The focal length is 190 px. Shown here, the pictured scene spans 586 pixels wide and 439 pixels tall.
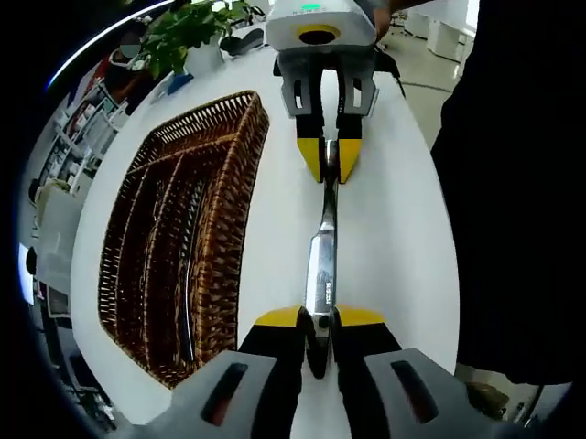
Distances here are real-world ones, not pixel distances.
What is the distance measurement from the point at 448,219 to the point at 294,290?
15.9cm

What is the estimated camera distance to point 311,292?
141 mm

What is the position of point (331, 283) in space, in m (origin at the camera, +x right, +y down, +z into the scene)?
(0.016, 0.045, 0.142)

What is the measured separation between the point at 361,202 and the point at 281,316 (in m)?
0.122

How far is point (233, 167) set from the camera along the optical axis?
0.162 meters

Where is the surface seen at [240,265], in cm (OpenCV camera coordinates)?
(-6.7, 3.8, 17.2)

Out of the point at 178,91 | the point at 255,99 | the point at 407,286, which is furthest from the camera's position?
the point at 178,91

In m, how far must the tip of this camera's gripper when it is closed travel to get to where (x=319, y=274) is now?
0.026

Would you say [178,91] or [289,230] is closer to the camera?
[289,230]

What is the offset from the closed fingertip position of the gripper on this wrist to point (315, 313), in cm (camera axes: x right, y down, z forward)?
(0.6, 1.4, 0.8)

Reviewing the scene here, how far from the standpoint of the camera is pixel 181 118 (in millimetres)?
225

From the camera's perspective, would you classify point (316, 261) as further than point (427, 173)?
No

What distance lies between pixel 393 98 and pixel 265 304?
31.7cm

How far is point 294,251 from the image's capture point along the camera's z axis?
0.551 feet

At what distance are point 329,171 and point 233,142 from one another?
98mm

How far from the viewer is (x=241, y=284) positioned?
0.164 m

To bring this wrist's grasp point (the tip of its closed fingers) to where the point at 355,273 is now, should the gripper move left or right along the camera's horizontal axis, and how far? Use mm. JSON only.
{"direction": "right", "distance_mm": 39}

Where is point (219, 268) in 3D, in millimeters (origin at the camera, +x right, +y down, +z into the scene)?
(-74, 35, 141)

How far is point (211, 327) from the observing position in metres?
0.121

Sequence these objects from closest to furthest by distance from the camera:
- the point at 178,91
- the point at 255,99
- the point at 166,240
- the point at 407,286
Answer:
the point at 407,286 → the point at 166,240 → the point at 255,99 → the point at 178,91

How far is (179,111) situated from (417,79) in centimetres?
214.9

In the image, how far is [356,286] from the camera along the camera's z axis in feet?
0.488

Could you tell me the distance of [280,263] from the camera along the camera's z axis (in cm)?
16.6

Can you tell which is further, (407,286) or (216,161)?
(216,161)

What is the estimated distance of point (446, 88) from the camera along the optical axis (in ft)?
4.129

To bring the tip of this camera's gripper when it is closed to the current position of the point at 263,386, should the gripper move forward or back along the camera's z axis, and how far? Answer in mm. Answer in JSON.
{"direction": "back", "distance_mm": 79}

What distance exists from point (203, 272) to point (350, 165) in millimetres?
154
